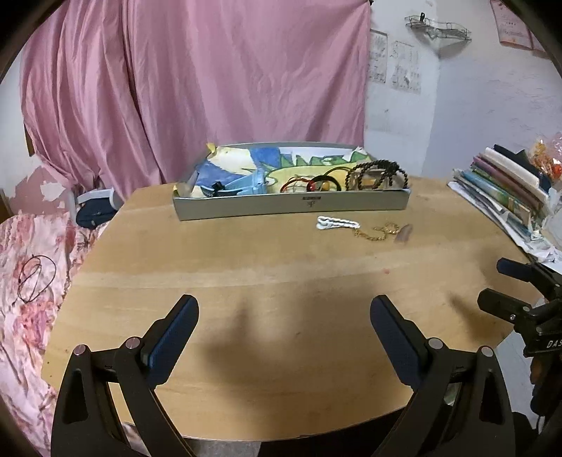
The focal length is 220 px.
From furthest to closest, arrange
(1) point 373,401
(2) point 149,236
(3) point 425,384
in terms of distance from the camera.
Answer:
(2) point 149,236 > (1) point 373,401 > (3) point 425,384

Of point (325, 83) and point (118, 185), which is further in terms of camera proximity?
point (325, 83)

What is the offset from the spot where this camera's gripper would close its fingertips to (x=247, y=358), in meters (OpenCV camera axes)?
(-0.026, 0.055, 0.010)

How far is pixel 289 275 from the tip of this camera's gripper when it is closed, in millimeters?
76

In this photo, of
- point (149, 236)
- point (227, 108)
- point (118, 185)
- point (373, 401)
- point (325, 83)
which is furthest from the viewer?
point (227, 108)

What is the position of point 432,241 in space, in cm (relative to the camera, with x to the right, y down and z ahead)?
(20.8, 0.5, 24.7)

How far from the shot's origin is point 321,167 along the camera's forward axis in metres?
0.419

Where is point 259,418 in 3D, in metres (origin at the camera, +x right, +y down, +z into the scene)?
(-0.015, 0.120, 0.105)

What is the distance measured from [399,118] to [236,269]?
1.110 m

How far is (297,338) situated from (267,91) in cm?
86.2

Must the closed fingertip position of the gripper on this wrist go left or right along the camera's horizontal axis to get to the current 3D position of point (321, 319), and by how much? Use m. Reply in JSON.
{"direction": "right", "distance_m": 0.033}

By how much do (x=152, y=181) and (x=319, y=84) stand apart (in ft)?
2.492

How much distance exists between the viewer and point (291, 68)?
0.653 meters

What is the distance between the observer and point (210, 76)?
65.0 centimetres

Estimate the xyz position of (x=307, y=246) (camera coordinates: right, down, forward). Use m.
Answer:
(0.028, 0.010, 0.239)

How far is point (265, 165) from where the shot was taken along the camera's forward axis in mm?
425

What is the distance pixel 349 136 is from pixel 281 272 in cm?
83.9

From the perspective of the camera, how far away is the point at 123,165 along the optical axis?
60.0 cm

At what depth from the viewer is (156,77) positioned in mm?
538

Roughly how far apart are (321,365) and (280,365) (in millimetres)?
30

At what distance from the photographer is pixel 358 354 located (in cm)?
14.2

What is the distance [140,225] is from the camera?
271 millimetres

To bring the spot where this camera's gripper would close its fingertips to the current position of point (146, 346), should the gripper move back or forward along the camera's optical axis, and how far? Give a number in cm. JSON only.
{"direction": "back", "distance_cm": 6.9}

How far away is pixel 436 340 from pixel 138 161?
0.911 m

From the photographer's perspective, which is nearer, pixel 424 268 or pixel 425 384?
pixel 425 384

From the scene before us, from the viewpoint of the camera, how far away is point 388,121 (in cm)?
86.9

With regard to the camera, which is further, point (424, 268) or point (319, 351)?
point (424, 268)
